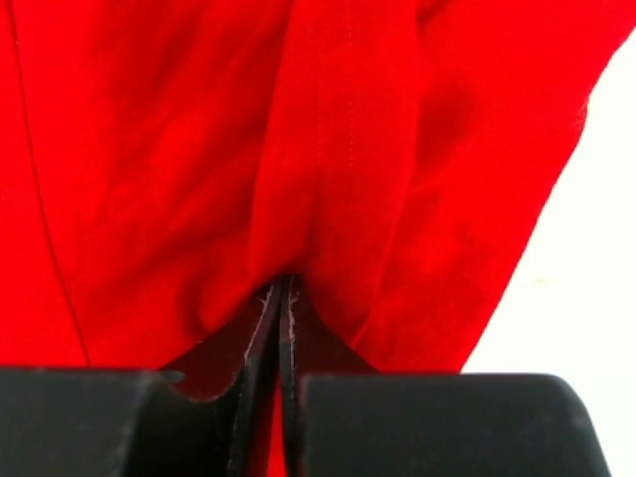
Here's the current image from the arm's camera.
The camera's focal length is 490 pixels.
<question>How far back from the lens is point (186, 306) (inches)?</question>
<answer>6 in, roughly.</answer>
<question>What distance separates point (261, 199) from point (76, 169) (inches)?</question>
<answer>Close to 2 in.</answer>
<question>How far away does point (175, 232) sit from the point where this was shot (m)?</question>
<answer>0.14 m, roughly.</answer>
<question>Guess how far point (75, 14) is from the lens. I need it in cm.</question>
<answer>I'd estimate 12 cm.</answer>
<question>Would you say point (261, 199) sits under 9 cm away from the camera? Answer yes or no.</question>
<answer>No.</answer>
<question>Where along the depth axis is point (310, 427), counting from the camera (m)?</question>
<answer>Roughly 0.03 m from the viewpoint.</answer>
